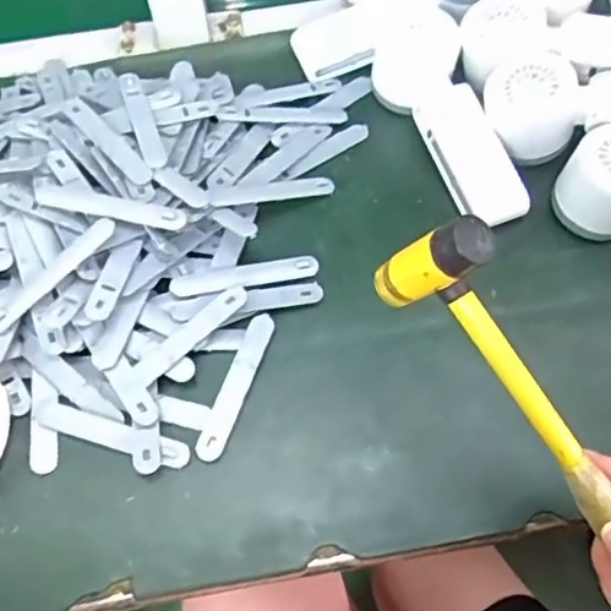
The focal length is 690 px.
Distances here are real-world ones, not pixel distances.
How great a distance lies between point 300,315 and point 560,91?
0.22 m

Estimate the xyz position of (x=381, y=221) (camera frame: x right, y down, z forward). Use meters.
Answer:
(0.052, -0.058, 0.481)

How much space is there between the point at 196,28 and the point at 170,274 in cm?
22.5

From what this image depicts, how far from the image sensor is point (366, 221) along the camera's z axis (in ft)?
1.58

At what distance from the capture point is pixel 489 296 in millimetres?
451

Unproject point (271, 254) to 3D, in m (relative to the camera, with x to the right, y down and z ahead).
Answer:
(-0.023, -0.034, 0.461)

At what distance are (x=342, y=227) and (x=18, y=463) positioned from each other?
254 mm

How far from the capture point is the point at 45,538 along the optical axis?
38.0cm

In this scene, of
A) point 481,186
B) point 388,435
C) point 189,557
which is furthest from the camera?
point 481,186

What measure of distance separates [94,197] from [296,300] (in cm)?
14.4

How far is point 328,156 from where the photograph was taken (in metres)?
0.50

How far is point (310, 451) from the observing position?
398 mm

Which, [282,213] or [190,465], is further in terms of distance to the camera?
[282,213]

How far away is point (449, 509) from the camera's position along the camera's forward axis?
0.38 m

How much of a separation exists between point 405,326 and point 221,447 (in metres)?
0.14

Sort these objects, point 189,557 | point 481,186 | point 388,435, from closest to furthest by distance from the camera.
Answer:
1. point 189,557
2. point 388,435
3. point 481,186

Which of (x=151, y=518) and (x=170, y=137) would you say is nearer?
(x=151, y=518)

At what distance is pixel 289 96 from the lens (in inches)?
20.69

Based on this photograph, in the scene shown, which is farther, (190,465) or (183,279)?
(183,279)

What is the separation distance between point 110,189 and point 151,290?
0.231ft

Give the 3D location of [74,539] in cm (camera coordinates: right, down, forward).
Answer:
(-12.8, 13.0, 37.9)

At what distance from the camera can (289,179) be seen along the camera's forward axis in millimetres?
488

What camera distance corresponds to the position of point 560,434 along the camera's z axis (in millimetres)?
324
